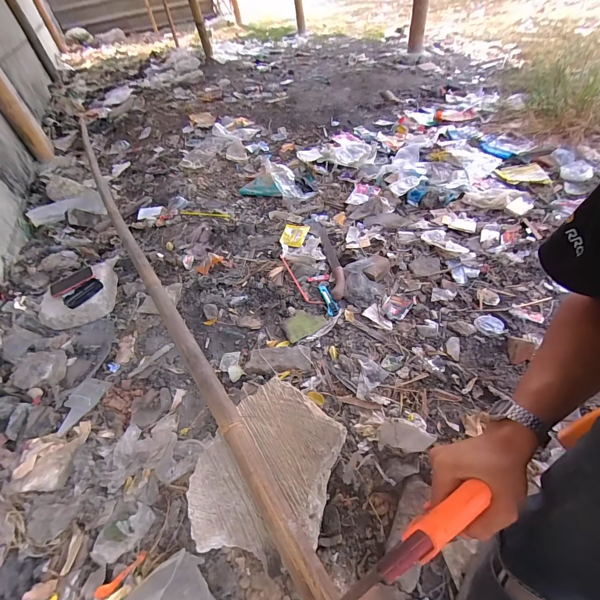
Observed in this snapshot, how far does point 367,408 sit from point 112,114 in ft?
8.304

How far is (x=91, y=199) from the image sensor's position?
1423 millimetres

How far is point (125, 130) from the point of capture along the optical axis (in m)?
1.988

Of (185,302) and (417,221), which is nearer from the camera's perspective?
(185,302)

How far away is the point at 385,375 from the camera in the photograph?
74.2cm

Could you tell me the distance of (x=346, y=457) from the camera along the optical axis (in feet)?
1.987

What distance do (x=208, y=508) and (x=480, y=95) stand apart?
7.713 ft

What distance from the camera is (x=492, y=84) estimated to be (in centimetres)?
190.5

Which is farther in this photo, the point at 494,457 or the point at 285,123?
the point at 285,123

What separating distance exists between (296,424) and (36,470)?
0.554m

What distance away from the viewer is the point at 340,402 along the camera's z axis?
697 millimetres

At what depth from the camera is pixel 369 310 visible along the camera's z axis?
0.890 metres

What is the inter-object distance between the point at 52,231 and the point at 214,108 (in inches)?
50.47

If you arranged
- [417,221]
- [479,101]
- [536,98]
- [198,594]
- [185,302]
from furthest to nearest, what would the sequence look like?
[479,101], [536,98], [417,221], [185,302], [198,594]

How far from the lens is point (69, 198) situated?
1364 mm

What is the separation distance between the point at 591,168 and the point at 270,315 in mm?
1351

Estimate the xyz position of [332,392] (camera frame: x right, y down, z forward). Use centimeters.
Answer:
(7.3, 21.2, 71.8)

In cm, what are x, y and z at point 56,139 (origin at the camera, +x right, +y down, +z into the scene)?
(-154.1, -101.7, 198.3)

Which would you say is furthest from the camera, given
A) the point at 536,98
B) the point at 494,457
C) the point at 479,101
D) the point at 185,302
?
the point at 479,101

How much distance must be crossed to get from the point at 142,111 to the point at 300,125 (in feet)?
3.689

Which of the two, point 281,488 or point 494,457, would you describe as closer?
point 494,457

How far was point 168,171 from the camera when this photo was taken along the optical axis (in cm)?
157.9

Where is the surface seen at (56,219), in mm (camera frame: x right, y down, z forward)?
(-1054, -347, 1357)
